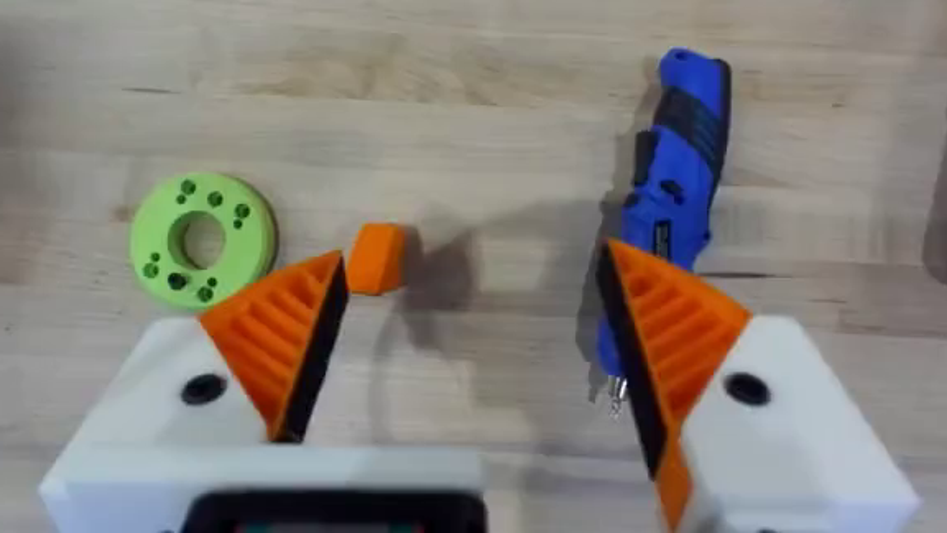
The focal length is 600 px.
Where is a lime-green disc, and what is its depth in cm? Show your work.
Location: (196, 194)
Opposite edges: (136, 274), (264, 199)
Size in the image = √((264 − 136)² + (274 − 199)²) = 148 px
Real size ≈ 9.3 cm
Distance from the camera = focal length × real size ÷ size in the image = 600 × 9.3 ÷ 148 = 37.7 cm
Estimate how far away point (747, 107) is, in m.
0.397
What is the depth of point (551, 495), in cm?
38.6
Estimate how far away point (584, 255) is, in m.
0.394
